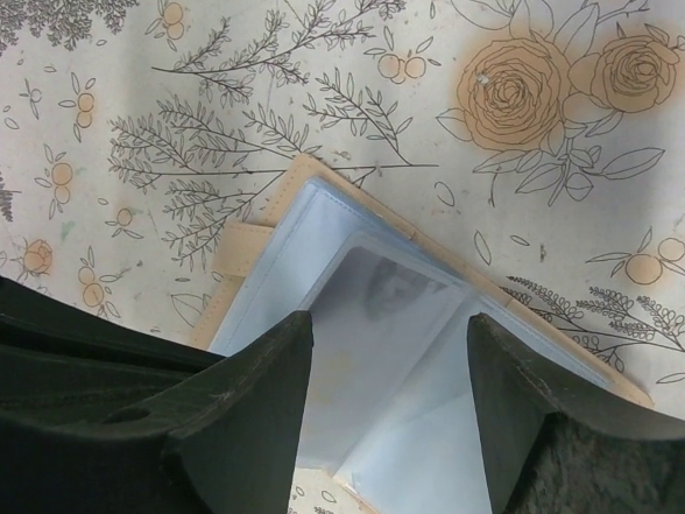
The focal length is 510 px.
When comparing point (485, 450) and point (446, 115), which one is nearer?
point (485, 450)

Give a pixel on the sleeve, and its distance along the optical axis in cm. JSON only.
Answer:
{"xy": [387, 287], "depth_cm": 17.0}

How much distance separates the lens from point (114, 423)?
7.2cm

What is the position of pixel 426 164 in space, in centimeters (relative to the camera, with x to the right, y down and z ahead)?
(3.3, -3.5, 19.2)

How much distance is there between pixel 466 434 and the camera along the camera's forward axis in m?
0.189

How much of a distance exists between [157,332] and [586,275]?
187mm

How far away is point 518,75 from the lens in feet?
0.583

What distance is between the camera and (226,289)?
223mm

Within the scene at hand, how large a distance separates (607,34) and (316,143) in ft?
0.376

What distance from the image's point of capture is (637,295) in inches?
6.49

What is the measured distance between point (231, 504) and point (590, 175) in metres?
0.154

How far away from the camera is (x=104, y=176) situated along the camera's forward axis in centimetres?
25.0

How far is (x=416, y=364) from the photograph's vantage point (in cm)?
19.4

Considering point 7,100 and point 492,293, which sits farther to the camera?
point 7,100

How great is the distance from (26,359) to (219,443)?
7.2 centimetres

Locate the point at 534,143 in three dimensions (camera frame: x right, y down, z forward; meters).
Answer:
(0.070, -0.041, 0.177)

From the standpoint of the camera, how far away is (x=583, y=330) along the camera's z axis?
17.2 centimetres

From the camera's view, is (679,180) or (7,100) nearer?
(679,180)
